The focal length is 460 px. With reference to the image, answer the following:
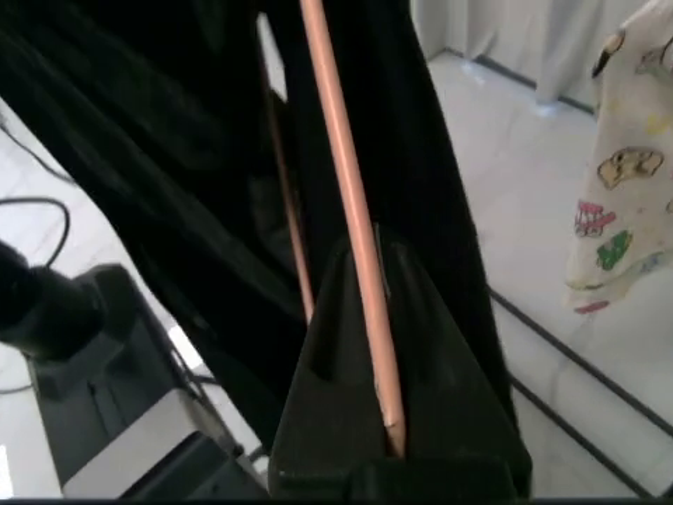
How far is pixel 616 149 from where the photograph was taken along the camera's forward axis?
1.321ft

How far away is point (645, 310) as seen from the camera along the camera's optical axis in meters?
1.095

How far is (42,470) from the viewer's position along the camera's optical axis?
1.186 metres

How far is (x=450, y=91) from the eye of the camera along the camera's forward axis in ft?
5.588

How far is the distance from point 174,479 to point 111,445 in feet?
0.247

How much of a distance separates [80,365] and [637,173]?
59.3cm

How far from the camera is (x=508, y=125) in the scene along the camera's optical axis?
5.048ft

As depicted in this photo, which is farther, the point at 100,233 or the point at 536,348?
the point at 100,233

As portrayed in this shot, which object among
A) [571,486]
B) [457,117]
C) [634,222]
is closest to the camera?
[634,222]

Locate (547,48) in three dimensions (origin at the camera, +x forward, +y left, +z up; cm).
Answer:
(142.9, -66.6, 64.5)

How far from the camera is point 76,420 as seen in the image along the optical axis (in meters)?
0.452

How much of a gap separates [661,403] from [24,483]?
1577 millimetres

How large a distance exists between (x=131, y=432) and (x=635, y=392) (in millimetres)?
1044

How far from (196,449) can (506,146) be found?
4.546 ft

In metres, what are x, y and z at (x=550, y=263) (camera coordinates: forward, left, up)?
(1.229, -0.578, -0.029)

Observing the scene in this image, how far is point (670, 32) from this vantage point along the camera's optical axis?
1.067 ft

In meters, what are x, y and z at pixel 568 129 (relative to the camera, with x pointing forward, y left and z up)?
(1.458, -0.746, 0.395)

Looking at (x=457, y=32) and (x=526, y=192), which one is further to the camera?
(x=457, y=32)

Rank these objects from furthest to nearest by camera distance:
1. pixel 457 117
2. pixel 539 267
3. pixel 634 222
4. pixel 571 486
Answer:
pixel 457 117 → pixel 539 267 → pixel 571 486 → pixel 634 222

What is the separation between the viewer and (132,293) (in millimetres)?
526

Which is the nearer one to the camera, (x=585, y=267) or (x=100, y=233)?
(x=585, y=267)

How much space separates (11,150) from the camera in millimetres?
2201

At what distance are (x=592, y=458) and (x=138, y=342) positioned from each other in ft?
3.103
